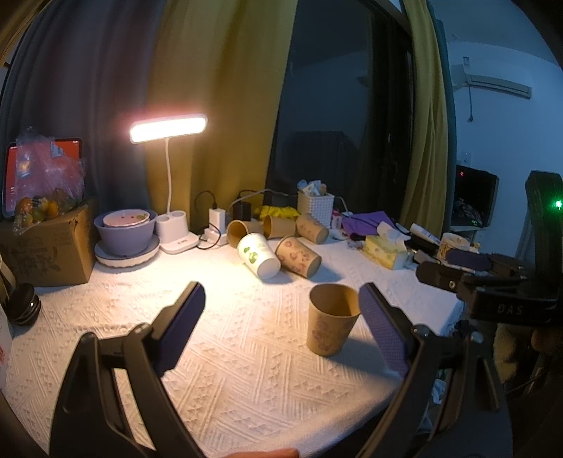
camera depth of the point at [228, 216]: 61.5 cm
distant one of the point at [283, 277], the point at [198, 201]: The point at [198, 201]
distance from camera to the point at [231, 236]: 55.9 cm
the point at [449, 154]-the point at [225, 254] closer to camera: The point at [225, 254]
